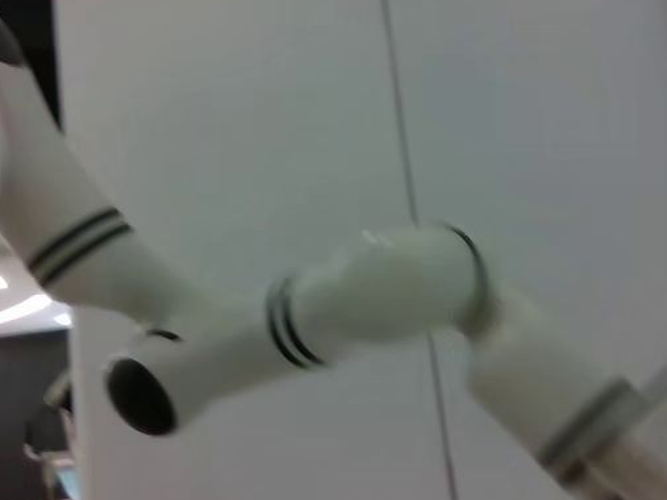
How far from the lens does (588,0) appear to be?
0.98 meters

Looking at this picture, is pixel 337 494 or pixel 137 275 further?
pixel 337 494

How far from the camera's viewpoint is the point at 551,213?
36.87 inches

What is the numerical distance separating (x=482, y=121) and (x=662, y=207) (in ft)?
0.77

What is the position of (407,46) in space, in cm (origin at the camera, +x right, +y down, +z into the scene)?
(8.9, -24.5, 96.5)

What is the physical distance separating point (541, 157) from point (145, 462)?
1.864 ft

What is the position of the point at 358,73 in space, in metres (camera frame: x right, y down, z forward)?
(0.030, -0.212, 0.957)

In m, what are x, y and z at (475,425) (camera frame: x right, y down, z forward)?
(0.159, 0.196, 0.887)

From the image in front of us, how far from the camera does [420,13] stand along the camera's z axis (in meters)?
0.97

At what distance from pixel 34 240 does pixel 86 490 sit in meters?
0.43

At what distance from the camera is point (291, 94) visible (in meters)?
0.95

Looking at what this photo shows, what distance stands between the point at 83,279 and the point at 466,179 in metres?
0.54

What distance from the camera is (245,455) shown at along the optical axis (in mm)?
862

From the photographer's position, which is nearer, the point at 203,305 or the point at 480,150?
the point at 203,305

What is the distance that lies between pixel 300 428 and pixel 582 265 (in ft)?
1.23

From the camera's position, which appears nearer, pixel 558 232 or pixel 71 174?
pixel 71 174

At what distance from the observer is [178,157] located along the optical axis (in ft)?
3.04

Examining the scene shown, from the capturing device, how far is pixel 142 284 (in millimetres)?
518

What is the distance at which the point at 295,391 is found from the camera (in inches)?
34.61

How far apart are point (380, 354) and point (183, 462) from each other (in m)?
0.24

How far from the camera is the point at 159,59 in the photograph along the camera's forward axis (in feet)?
3.11
